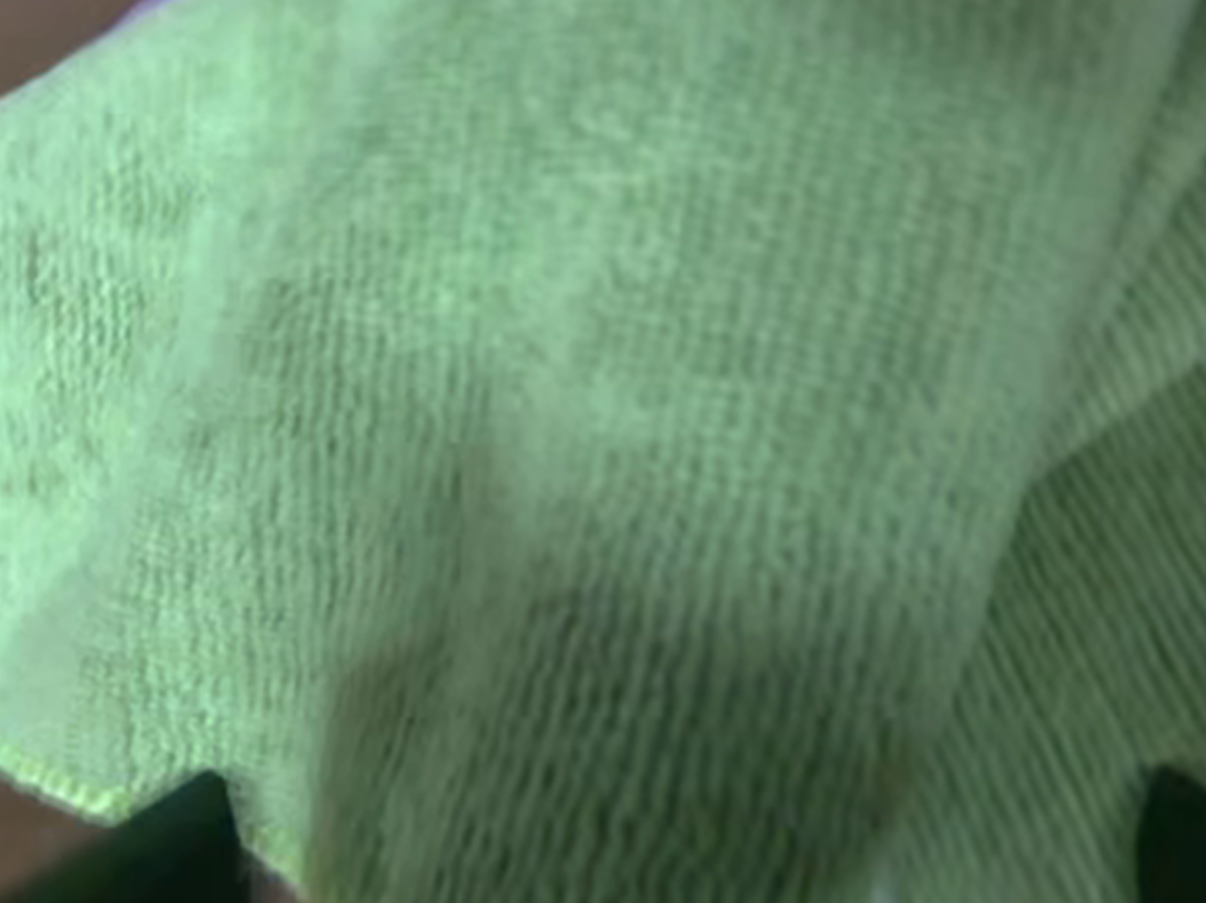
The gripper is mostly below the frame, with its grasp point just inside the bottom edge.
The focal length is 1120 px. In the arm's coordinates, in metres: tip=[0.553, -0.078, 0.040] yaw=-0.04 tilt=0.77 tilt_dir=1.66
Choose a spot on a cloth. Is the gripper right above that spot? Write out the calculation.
Cloth: pixel (1197, 451)
Going straight down, the gripper lands at: (667, 861)
Gap right in the picture ≈ 0.052 m
Gap up in the picture ≈ 0.039 m
Picture right, in the arm's axes = (cos(yaw), sin(yaw)) = (cos(-0.04), sin(-0.04)) = (0.999, -0.040)
Picture up, in the arm's axes = (-sin(yaw), cos(yaw)) = (0.040, 0.999)
Move = gap right * picture right + gap up * picture up = 0.052 * (0.999, -0.040) + 0.039 * (0.040, 0.999) = (0.054, 0.037) m
New position = tip + move = (0.553, -0.078) + (0.054, 0.037) = (0.607, -0.041) m
Length of the move = sqrt(0.054^2 + 0.037^2) = 0.065 m
Lined up (within 0.02 m)? 0.065 >= 0.02, so no
